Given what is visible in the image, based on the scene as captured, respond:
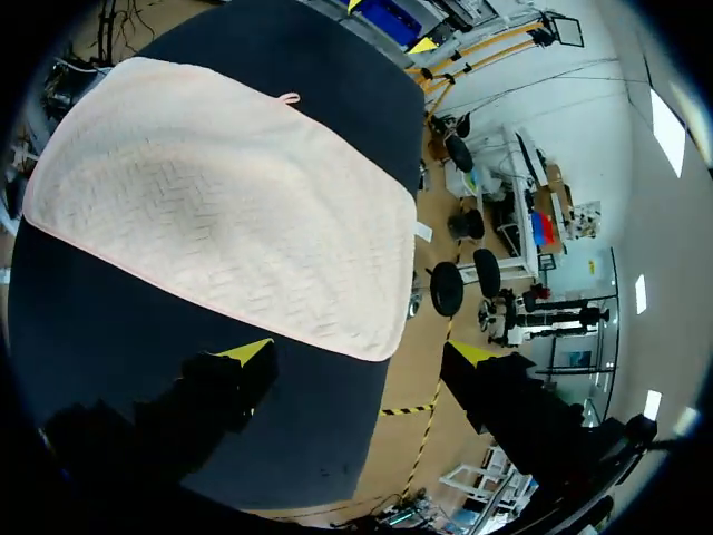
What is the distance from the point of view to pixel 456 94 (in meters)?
1.609

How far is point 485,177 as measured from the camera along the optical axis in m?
2.082

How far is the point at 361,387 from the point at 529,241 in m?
1.615

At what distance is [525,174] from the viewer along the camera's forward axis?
147.4 cm

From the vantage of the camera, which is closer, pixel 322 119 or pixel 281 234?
pixel 281 234

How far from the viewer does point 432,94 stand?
64.74 inches

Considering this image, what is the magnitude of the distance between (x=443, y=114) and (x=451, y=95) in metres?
0.245

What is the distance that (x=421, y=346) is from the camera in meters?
1.513

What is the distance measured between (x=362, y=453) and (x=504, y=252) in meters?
3.005

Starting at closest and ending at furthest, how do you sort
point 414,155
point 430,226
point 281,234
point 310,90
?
1. point 281,234
2. point 310,90
3. point 414,155
4. point 430,226

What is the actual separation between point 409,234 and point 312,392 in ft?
1.090

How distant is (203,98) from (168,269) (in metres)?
0.269

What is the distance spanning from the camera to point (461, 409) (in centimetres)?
177.3

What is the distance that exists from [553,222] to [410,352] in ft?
6.744

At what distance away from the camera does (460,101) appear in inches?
65.57

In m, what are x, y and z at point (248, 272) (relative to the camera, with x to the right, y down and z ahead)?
(-0.141, 0.010, 0.270)

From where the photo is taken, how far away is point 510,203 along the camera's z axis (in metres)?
2.365

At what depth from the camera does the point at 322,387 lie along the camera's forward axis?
30.6 cm

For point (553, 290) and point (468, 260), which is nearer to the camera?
point (468, 260)

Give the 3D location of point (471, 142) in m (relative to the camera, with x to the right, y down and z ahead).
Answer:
(1.155, -1.288, 2.033)

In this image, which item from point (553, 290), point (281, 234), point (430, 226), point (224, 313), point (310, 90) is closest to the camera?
point (224, 313)

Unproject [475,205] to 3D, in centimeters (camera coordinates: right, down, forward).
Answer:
(119.7, -62.4, 222.6)
